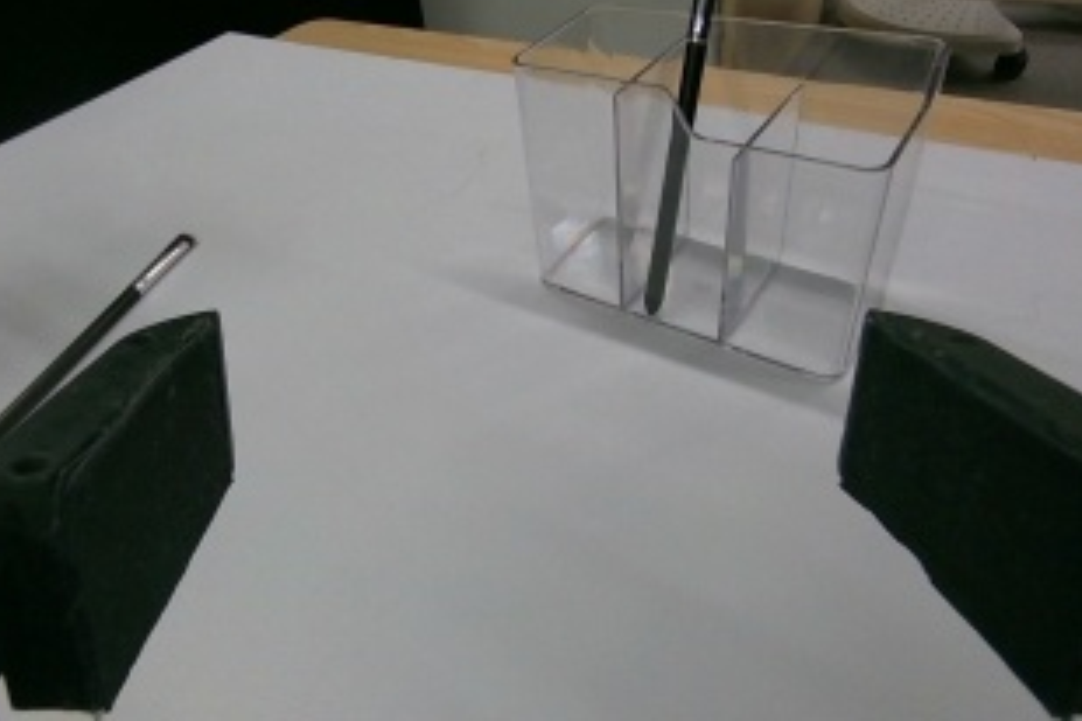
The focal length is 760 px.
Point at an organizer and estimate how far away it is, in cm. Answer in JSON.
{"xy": [807, 169], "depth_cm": 22.0}
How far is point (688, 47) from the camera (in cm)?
27.4
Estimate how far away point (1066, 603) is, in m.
0.068
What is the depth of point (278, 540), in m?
0.248
